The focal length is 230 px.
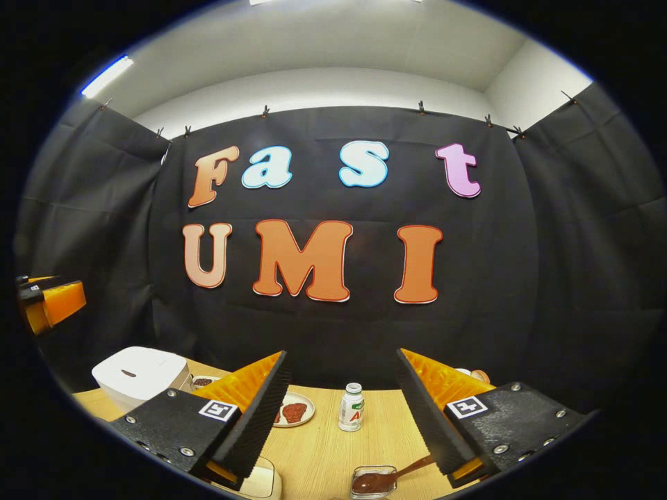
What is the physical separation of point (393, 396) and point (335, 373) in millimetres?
241

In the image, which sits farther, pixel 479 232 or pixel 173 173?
pixel 173 173

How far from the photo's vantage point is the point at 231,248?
0.80 meters

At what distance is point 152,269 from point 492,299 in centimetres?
144.2

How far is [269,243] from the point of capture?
786mm

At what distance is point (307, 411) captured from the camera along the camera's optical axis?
0.48 m

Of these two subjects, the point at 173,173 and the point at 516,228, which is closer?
the point at 516,228

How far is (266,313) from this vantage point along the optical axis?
76.3 cm

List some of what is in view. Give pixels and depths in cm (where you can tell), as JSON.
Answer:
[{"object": "clear glass container", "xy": [359, 497]}, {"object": "small white bottle", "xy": [351, 407], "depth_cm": 38.6}]

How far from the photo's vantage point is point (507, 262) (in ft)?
2.22

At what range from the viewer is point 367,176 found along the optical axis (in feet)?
2.56

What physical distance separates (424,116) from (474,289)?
0.88 meters

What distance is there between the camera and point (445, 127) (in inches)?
30.79

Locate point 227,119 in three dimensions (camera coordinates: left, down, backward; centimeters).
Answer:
(56.9, -78.7, -89.8)

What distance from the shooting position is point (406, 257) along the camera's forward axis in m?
0.73

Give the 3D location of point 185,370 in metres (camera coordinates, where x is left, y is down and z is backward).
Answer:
(0.395, 0.355, -0.408)

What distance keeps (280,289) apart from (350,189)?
47.6 cm
